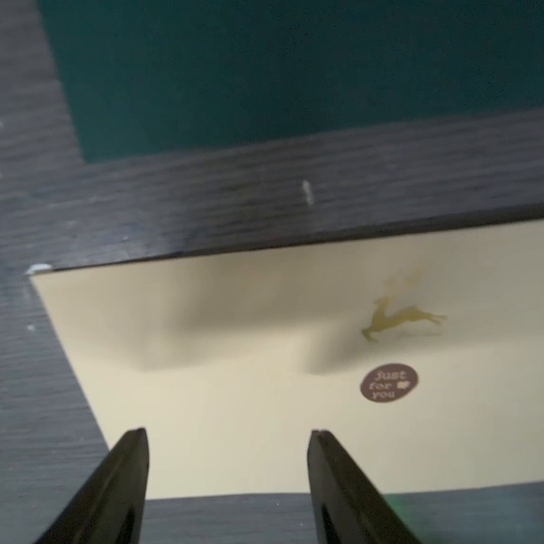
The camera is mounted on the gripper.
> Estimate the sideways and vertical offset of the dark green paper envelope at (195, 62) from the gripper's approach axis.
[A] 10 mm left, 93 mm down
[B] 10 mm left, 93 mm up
[B] 10 mm left, 93 mm up
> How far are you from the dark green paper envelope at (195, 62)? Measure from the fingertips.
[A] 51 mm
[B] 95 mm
[B] 95 mm
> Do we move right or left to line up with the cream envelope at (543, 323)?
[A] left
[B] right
[B] right
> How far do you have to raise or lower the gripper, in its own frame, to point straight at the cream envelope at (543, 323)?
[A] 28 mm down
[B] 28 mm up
[B] 28 mm up
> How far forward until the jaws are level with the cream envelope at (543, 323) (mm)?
18 mm
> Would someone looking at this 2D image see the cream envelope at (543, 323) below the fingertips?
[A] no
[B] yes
[A] no
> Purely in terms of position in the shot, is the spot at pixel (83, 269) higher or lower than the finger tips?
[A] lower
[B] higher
[B] higher
